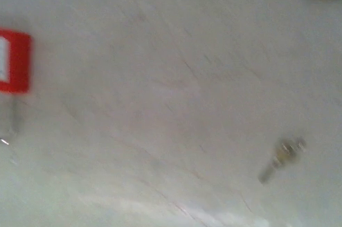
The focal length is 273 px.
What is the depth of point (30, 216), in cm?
24.4
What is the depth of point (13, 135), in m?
0.230
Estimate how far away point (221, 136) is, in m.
0.193
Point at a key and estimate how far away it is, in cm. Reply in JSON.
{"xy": [282, 157], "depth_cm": 18.7}
